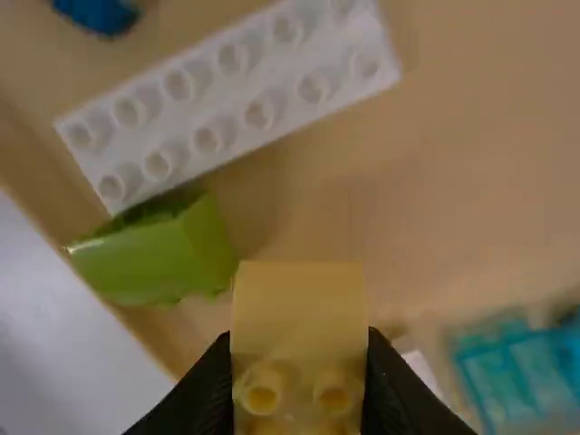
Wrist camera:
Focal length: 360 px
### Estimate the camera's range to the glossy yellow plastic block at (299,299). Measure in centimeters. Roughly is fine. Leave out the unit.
8

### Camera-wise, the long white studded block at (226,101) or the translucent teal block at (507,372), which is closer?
long white studded block

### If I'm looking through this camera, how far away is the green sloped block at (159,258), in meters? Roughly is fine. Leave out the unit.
0.10

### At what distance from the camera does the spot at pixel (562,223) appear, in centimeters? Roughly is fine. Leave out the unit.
12

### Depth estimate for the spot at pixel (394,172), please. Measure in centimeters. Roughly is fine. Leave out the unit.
11

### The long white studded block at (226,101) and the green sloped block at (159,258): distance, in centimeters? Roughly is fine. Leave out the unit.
5

